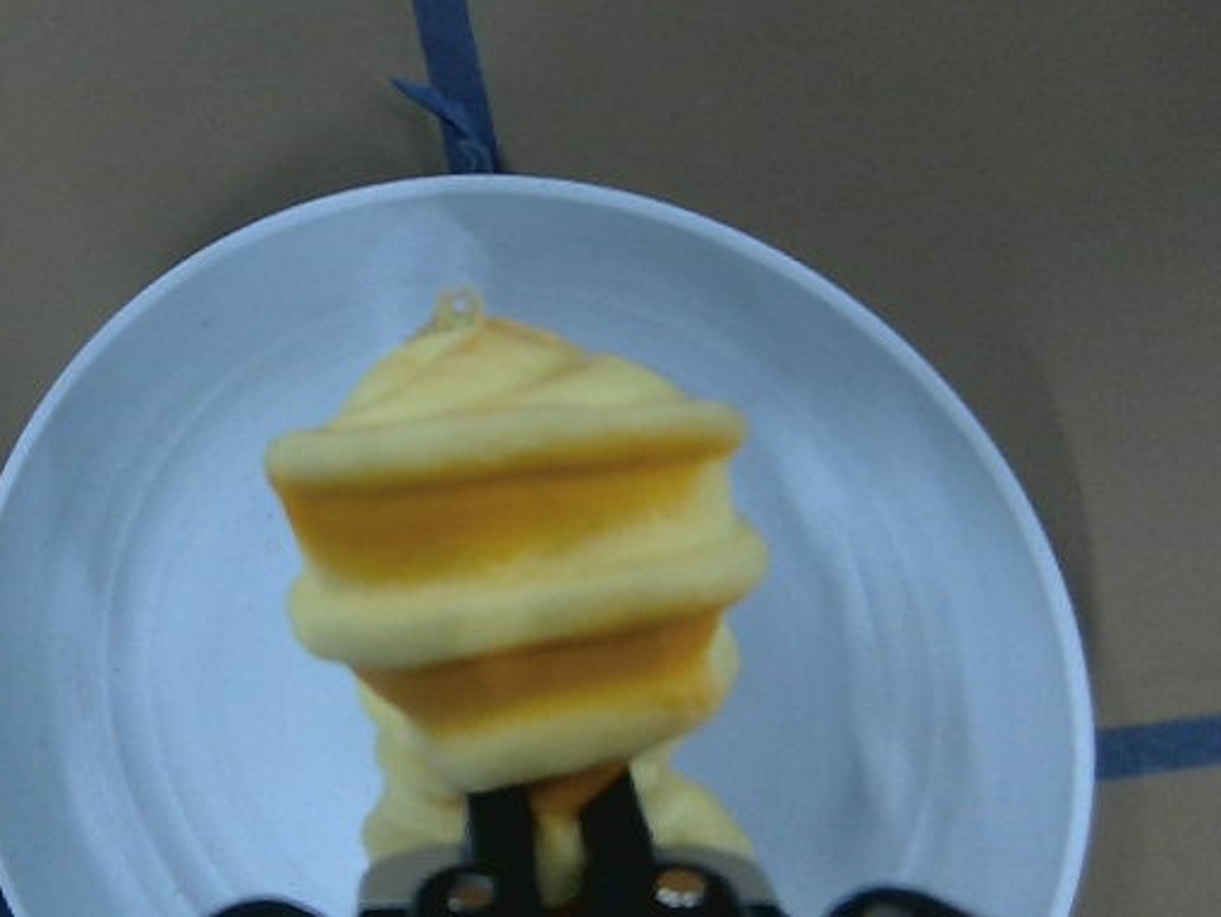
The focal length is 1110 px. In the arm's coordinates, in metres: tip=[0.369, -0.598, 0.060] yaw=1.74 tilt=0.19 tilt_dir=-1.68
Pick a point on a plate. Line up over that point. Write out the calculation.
Plate: pixel (171, 764)
Going straight down, the gripper lands at: (576, 671)
Offset right in the image ≈ -0.085 m
Offset up in the image ≈ -0.022 m
Image right, in the arm's axes = (cos(yaw), sin(yaw)) = (cos(1.74), sin(1.74)) = (-0.168, 0.986)
Image up, in the arm's axes = (-sin(yaw), cos(yaw)) = (-0.986, -0.168)
Move = offset right × image right + offset up × image up = -0.085 × (-0.168, 0.986) + (-0.022) × (-0.986, -0.168) = (0.036, -0.080) m
New position = tip + move = (0.369, -0.598) + (0.036, -0.080) = (0.405, -0.678) m
Distance to move = √(0.036² + (-0.080)²) = 0.088 m
Lined up already (within 0.02 m)? 0.088 ≥ 0.02, so no
